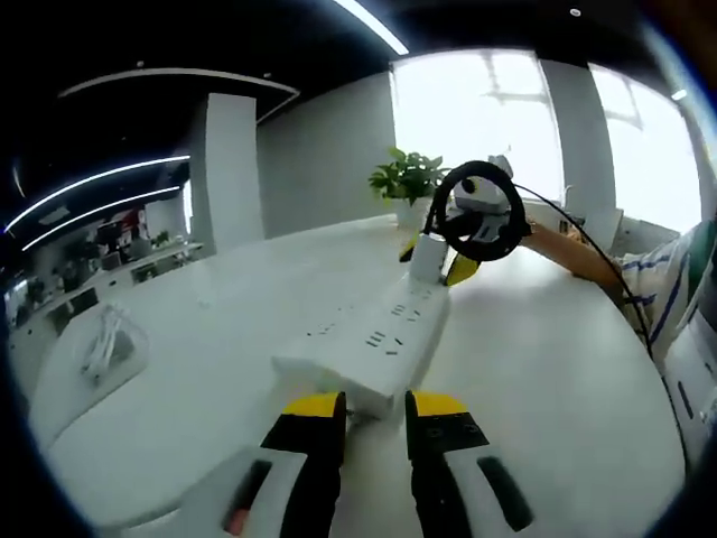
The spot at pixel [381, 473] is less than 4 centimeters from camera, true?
no

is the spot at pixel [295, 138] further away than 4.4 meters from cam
no

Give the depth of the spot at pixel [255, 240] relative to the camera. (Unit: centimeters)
Close to 292.7 centimeters.

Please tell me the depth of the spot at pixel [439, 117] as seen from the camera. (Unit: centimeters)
215.0 centimeters, roughly.

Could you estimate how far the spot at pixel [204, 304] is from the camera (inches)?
Depth: 13.2 inches.

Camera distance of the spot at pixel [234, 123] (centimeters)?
The spot at pixel [234, 123] sits about 230.1 centimeters away.

